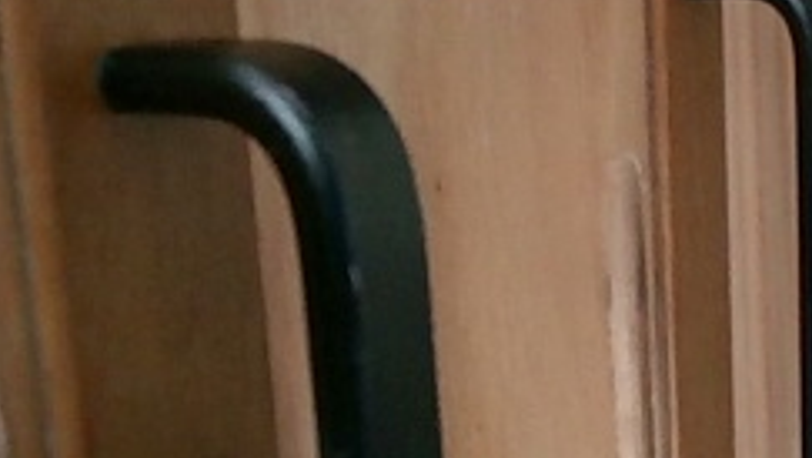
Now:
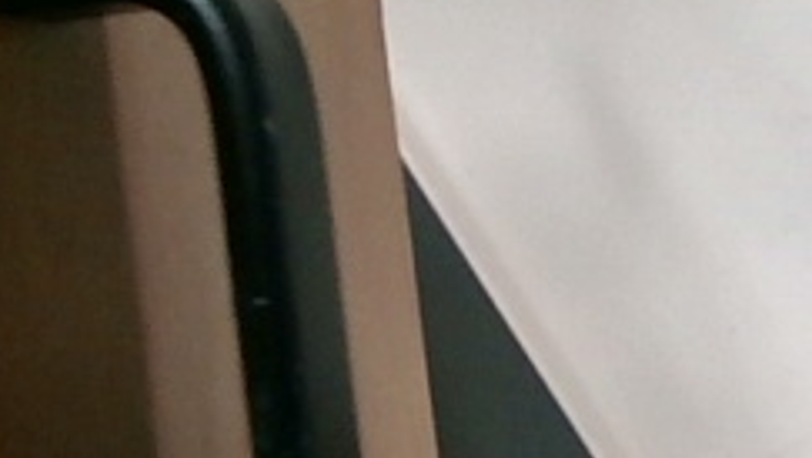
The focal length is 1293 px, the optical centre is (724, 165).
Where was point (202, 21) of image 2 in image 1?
moved
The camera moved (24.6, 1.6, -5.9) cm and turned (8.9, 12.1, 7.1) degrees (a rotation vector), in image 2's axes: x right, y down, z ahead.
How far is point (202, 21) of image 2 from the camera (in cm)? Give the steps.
In image 1: it moved, so can't triangulate
Depth by eye ≈ 14.5 cm
